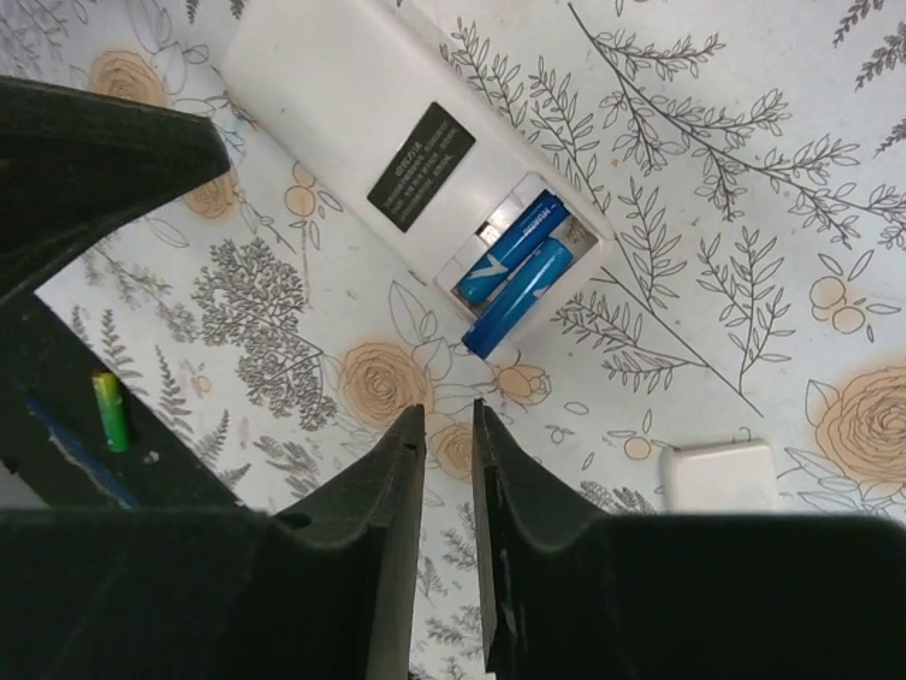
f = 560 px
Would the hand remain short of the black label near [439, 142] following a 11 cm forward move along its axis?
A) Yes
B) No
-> B
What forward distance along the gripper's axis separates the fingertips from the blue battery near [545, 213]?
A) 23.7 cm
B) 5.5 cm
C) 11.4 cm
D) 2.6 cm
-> B
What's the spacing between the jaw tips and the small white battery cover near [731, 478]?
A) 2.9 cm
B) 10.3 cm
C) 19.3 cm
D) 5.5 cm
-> B
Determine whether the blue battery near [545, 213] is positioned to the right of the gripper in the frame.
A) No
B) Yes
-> B
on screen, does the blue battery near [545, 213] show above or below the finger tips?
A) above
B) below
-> A
